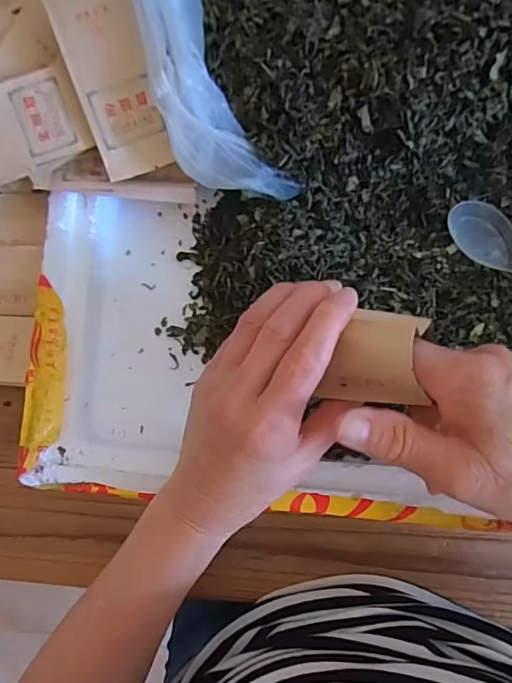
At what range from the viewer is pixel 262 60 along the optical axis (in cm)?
29.7

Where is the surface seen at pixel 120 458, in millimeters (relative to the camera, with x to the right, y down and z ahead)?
(-90, 79, 310)

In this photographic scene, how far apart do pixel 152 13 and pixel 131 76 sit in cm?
4.7

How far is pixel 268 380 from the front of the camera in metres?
0.226

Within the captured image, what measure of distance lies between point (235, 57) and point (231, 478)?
0.806ft

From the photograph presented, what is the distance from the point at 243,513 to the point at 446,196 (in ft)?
0.792

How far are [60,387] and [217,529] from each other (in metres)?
0.144

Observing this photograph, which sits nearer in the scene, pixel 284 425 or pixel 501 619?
pixel 284 425

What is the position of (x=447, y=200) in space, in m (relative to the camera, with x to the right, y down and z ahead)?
(0.126, -0.090, 0.331)

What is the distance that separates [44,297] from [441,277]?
26.7 centimetres

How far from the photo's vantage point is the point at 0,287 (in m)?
0.369

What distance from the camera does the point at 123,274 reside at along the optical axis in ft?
1.187

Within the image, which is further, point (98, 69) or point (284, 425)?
point (98, 69)

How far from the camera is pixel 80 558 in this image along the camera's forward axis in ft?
1.118

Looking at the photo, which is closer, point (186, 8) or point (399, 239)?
point (186, 8)

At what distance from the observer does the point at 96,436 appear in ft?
1.068

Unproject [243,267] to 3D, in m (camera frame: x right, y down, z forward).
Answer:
(-0.008, -0.046, 0.322)

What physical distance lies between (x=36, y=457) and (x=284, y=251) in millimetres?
207

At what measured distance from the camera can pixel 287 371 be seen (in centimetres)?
22.1

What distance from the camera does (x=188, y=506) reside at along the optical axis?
0.252 meters

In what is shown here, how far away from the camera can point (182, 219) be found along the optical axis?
371mm

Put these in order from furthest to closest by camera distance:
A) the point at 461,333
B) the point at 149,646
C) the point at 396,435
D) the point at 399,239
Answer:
the point at 399,239
the point at 461,333
the point at 149,646
the point at 396,435

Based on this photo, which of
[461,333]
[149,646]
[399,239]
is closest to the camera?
[149,646]
